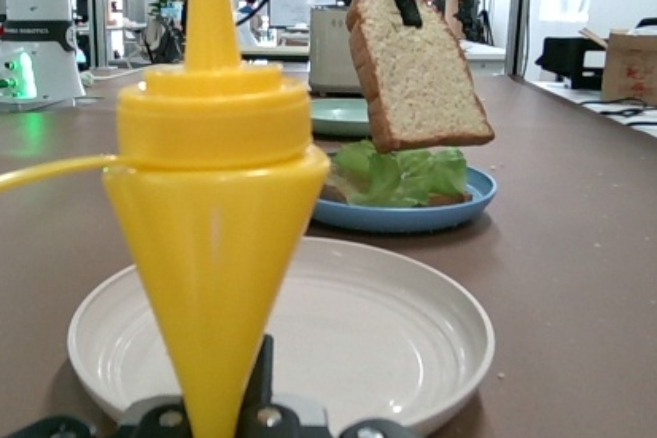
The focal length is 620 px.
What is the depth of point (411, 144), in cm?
47.2
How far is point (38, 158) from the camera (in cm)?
69.3
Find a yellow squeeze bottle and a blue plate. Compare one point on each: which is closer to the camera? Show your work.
Yellow squeeze bottle: pixel (213, 190), depth ≈ 9.9 cm
Blue plate: pixel (336, 214), depth ≈ 46.9 cm
Depths: 9.9 < 46.9
Closer to the camera: yellow squeeze bottle
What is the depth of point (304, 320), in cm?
32.5
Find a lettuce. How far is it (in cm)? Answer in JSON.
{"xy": [400, 179], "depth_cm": 51.1}
